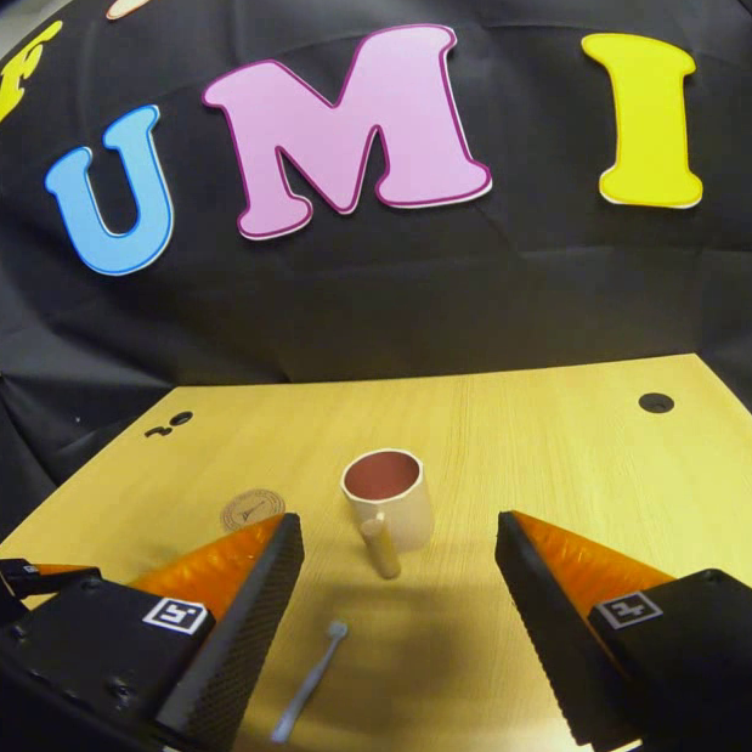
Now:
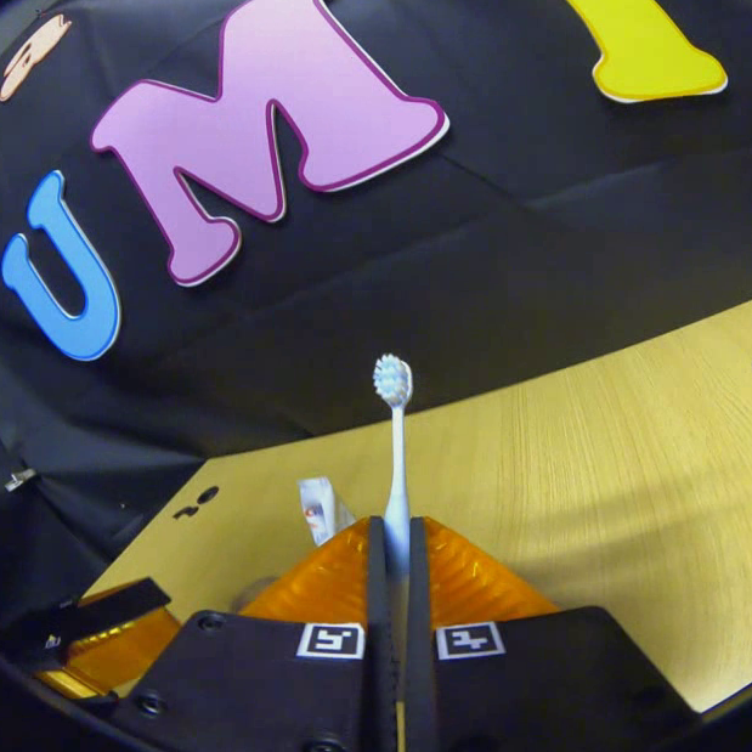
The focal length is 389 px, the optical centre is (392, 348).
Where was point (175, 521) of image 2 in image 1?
[146, 439]
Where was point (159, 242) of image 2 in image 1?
[239, 197]
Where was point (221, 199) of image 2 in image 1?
[307, 184]
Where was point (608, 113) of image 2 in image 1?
[597, 206]
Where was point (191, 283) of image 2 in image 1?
[254, 238]
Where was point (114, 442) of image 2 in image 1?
[96, 357]
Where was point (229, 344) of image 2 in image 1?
[258, 293]
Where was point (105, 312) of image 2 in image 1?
[152, 239]
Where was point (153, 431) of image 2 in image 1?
[133, 352]
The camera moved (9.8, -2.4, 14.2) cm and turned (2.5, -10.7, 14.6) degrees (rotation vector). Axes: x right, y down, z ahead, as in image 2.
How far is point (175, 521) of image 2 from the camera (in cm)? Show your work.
In image 1: (146, 439)
Lens distortion: too large to triangulate
Estimated depth ≈ 56.3 cm
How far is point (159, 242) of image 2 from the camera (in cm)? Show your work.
In image 1: (239, 197)
Lens distortion: too large to triangulate
Estimated depth ≈ 39.0 cm
